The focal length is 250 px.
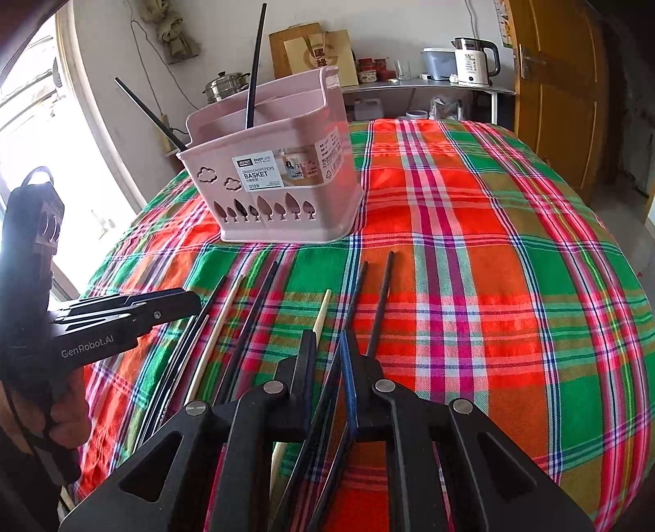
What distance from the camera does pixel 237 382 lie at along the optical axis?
0.472 feet

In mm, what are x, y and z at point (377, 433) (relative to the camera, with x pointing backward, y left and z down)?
(-65, -16, 49)

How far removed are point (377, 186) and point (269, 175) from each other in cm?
12.6

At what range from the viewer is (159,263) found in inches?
10.16

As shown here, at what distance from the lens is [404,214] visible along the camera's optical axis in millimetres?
213

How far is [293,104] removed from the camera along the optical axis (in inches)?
6.70

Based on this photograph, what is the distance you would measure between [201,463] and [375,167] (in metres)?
0.317

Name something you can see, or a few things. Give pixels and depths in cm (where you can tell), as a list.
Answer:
- kettle [474, 61]
- wooden door [561, 94]
- pink divided basket [278, 183]: 18.6 cm
- dark chopstick [360, 282]: 17.4 cm
- window [32, 123]

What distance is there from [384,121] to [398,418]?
1.695 feet

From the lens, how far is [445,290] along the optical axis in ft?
0.504

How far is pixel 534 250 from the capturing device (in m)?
0.151

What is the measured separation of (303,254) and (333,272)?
0.111ft

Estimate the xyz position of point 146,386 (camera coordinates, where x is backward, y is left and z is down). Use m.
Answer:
(-0.151, 0.145, 0.090)

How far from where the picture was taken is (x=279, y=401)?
7.2 cm

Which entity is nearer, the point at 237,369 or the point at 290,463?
the point at 290,463

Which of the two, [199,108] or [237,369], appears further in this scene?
[199,108]

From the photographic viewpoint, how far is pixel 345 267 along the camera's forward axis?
7.42 inches
